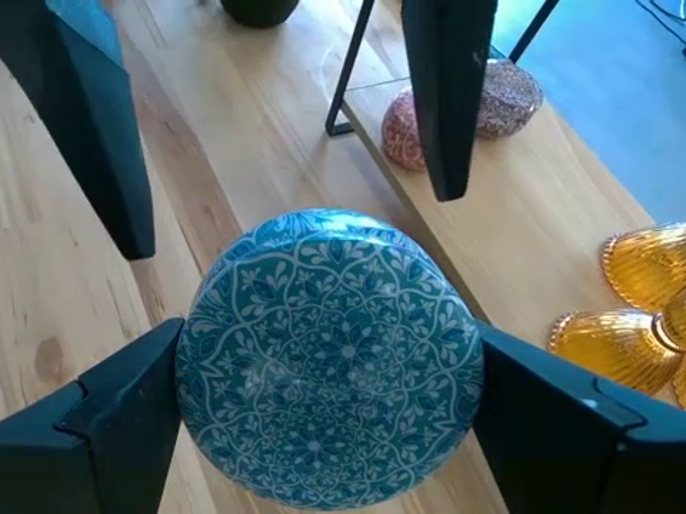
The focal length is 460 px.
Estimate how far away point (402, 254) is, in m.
0.08
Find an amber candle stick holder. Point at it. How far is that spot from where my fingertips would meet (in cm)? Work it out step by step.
Where the fingertips would meet: pixel (327, 337), depth ≈ 10.9 cm
Amber candle stick holder: pixel (633, 344), depth ≈ 26.9 cm
Forward = object depth - fingertip depth = 26.9 - 10.9 = 16.0 cm
Right of the fingertips ≈ 19.5 cm
Down from the fingertips ≈ 3.2 cm
Distance = √(forward² + right² + down²) = √(16.0² + 19.5² + 3.2²) = 25.4 cm
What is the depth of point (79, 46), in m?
0.10
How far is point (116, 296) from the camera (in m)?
0.33
